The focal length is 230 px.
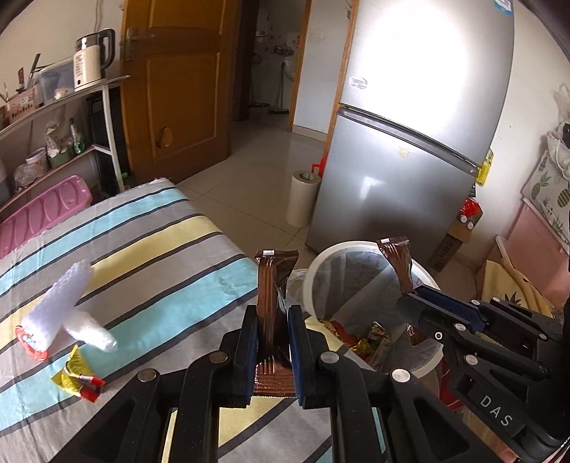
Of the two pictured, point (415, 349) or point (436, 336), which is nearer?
point (436, 336)

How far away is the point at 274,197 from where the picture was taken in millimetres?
1349

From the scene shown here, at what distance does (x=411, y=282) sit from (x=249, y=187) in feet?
4.33

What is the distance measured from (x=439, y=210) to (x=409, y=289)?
25.02 inches

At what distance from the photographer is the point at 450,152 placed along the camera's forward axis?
530 millimetres

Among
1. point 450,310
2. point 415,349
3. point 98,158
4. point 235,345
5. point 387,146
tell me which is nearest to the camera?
point 235,345

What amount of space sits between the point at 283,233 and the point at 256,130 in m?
1.74

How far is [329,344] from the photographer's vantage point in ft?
0.65

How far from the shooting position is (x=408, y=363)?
11.58 inches

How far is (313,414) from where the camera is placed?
144mm

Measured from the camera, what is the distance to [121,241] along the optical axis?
0.26m

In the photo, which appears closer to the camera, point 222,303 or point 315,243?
point 222,303

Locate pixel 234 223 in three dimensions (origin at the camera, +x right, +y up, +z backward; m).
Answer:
(-0.242, 0.039, -1.115)

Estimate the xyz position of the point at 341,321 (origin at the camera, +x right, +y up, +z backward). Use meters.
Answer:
(0.119, -0.183, -0.447)

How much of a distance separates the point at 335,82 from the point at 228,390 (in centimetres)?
251.6

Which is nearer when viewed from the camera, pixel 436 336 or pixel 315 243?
pixel 436 336

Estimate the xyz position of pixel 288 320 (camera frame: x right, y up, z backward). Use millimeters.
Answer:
(2, -43, -109)

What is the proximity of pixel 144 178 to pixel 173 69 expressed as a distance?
0.62m

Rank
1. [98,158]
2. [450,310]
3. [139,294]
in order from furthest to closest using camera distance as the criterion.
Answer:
[98,158], [139,294], [450,310]

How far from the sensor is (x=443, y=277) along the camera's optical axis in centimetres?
101.4

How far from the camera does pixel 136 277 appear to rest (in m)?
0.22

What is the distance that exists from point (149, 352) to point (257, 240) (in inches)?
34.78

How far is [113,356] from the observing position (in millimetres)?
147
